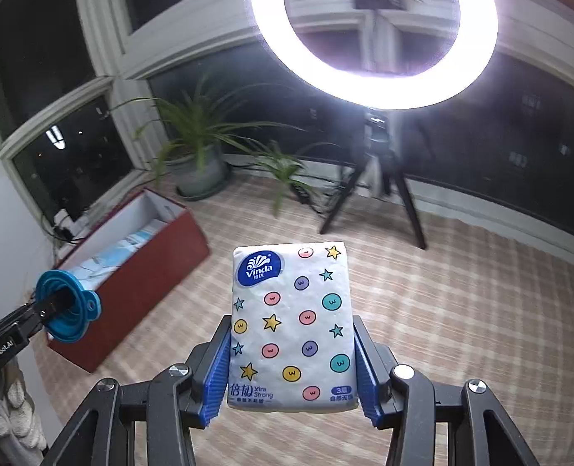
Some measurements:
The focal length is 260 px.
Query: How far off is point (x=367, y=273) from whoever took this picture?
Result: About 35.4 cm
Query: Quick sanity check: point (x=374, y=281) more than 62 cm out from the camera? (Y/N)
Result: N
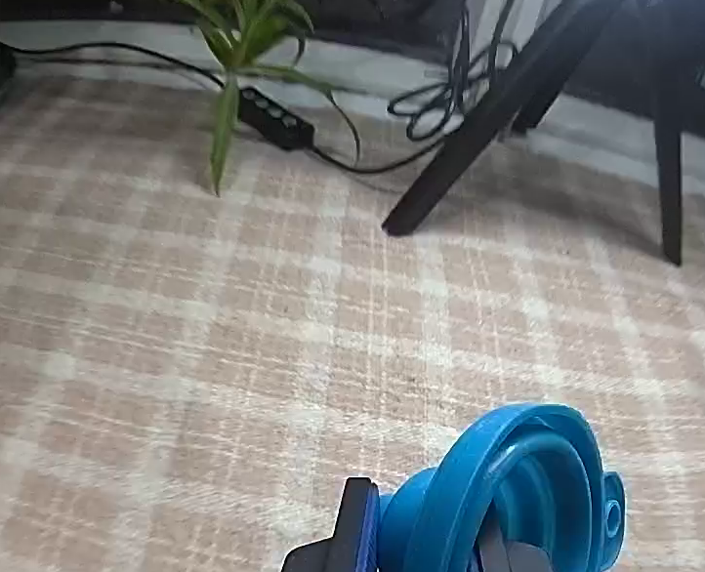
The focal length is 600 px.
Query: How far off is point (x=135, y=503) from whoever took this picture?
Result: About 17.3 cm
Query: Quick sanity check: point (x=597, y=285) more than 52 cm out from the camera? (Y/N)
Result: N
